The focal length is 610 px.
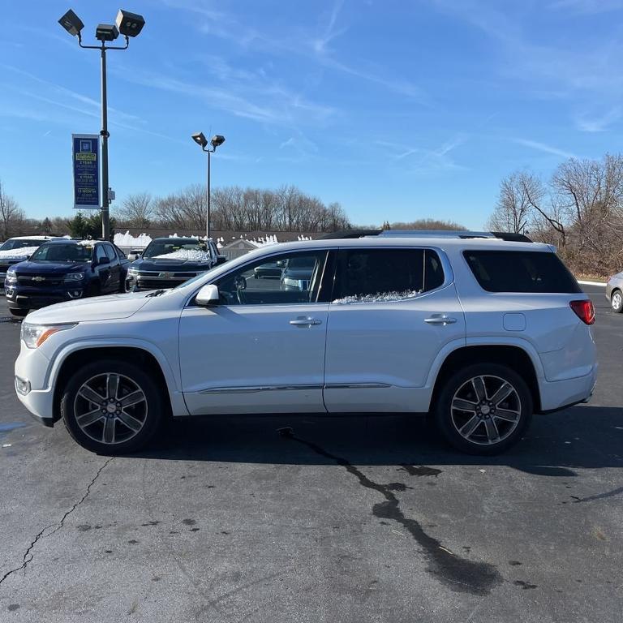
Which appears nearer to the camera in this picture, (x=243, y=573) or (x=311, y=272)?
(x=243, y=573)

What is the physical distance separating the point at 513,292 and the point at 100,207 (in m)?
17.2

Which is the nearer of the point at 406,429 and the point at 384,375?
the point at 384,375

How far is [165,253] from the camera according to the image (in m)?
15.4

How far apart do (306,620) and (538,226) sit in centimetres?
4841

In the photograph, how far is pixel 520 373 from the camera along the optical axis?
5.22 metres

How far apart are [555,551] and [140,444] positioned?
320cm

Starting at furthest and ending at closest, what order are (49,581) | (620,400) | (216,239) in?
(216,239), (620,400), (49,581)

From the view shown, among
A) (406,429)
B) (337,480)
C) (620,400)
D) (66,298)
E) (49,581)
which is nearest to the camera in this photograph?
(49,581)

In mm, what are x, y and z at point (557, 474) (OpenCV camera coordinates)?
(1927, 1273, 4742)

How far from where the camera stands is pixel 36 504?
13.5 ft

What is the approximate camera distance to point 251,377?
15.8 feet

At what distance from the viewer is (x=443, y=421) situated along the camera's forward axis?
5.02 metres

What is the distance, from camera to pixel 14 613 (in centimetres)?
290

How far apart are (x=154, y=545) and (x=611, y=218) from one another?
3854 cm

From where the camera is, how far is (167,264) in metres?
14.4

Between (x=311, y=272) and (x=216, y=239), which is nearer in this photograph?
(x=311, y=272)

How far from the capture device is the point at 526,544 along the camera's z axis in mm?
3625

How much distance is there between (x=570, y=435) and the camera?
5.71m

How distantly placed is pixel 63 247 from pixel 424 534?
12.5 meters

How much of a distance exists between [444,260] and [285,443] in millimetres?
2117

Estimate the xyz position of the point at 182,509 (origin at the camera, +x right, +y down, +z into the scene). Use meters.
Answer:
(-0.87, 1.33, 4.05)

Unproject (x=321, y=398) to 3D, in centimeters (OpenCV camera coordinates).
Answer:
(8, 70, 488)
